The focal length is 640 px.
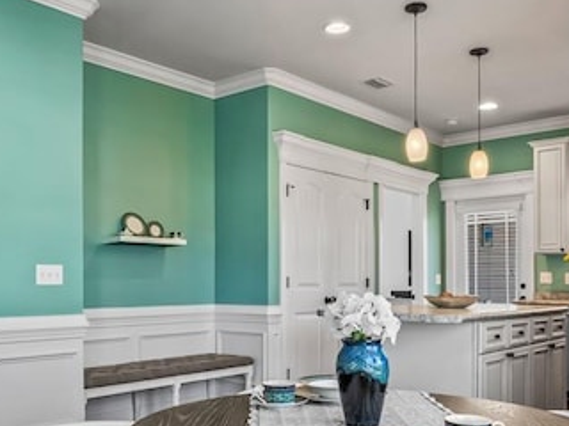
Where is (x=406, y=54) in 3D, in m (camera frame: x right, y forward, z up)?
(0.90, 4.87, 1.16)

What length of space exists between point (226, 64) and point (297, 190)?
3.72ft

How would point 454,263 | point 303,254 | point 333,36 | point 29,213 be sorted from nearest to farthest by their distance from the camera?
point 29,213
point 333,36
point 303,254
point 454,263

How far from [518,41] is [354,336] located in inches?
147

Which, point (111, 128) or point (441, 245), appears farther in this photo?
point (441, 245)

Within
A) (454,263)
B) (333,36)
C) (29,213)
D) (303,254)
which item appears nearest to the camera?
(29,213)

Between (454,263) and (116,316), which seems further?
(454,263)

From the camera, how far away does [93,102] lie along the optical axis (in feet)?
15.3

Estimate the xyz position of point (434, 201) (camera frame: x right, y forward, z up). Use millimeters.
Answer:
(1737, 7437, 121)

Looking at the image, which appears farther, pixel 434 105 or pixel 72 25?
pixel 434 105

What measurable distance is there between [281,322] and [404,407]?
10.8ft

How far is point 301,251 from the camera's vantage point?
17.5ft

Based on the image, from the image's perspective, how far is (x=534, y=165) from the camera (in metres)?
6.69

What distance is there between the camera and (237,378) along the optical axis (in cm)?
508

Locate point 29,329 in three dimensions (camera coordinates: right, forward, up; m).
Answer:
(-1.40, 3.52, -0.64)

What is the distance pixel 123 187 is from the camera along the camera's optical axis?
4785 mm

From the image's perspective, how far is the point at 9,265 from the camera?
3523 mm

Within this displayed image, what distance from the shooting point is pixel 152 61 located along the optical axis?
5.00 metres

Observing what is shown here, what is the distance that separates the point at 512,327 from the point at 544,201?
285 cm

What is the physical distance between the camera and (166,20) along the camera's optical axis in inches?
168

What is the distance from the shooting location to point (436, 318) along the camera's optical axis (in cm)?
349

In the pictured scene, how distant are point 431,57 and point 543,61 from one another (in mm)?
887

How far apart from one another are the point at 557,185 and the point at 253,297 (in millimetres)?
3371
